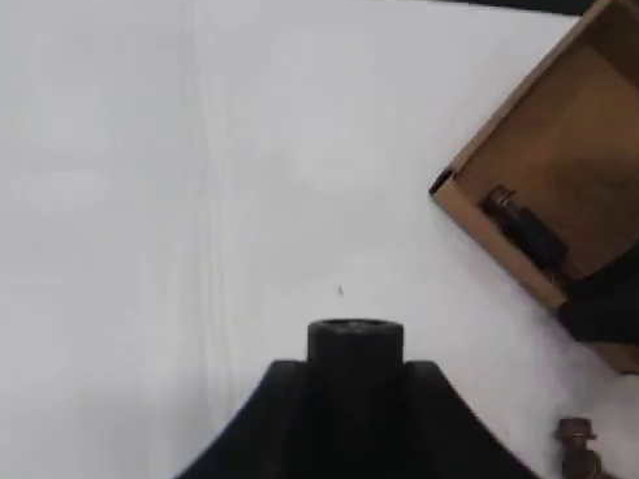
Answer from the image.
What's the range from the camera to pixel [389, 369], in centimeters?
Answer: 11.2 centimeters.
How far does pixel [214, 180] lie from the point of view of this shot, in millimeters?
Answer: 337 millimeters.
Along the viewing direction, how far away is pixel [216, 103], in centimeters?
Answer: 35.5 centimeters.
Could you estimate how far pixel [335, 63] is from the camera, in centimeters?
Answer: 39.0 centimeters.
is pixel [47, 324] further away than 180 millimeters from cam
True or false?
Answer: True.
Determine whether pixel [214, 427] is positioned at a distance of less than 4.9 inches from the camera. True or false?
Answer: False.
